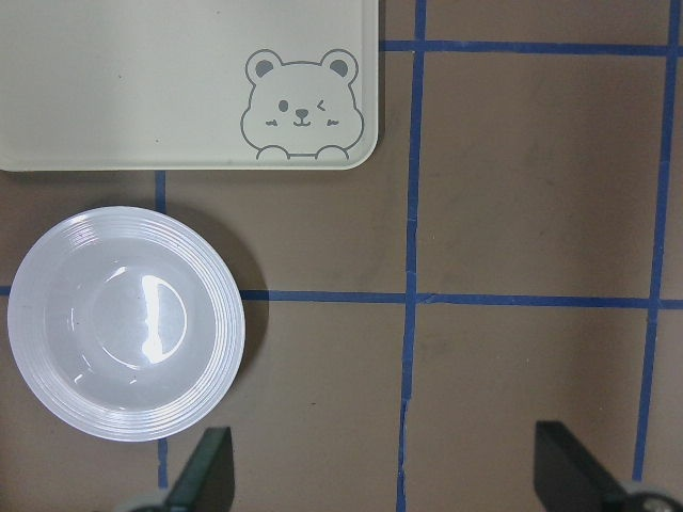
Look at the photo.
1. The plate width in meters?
About 0.223 metres.
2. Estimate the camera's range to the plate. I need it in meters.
About 0.487 metres.
